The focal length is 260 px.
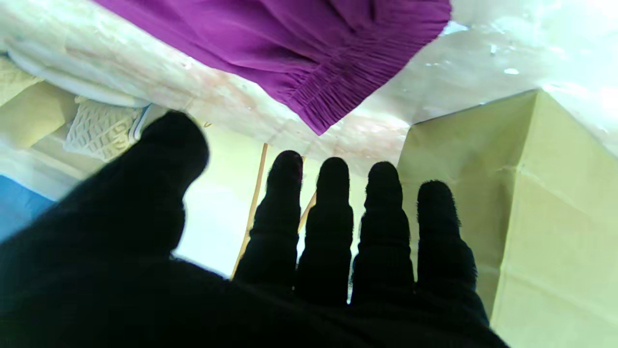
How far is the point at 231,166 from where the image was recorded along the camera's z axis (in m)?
0.625

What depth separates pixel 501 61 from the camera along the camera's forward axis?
13.8cm

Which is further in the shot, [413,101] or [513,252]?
[413,101]

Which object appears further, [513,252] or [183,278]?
[513,252]

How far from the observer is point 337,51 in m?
0.158

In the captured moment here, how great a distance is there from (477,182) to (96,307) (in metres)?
0.173

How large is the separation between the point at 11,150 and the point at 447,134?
882mm

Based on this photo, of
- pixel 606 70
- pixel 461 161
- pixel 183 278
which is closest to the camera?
pixel 183 278

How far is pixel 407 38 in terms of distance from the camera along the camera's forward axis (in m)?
0.139

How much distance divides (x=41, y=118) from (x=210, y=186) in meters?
0.462

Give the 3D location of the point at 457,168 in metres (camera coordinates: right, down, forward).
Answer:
(0.094, -0.001, 0.170)

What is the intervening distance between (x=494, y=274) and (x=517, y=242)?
2.2 cm

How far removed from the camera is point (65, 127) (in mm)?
672

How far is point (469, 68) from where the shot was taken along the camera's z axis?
0.488 feet

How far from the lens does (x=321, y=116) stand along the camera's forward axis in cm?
21.1

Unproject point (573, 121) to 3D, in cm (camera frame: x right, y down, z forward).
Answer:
(15.8, -2.9, 15.6)

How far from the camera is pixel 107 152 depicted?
0.677 meters

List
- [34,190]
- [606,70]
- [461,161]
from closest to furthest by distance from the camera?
[606,70]
[461,161]
[34,190]

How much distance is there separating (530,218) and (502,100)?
71 millimetres

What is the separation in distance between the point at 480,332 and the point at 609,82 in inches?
5.68

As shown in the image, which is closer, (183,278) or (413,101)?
(183,278)

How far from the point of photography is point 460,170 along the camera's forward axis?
0.167 m

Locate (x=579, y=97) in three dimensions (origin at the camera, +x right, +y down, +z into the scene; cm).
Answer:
(14.5, -3.9, 14.0)
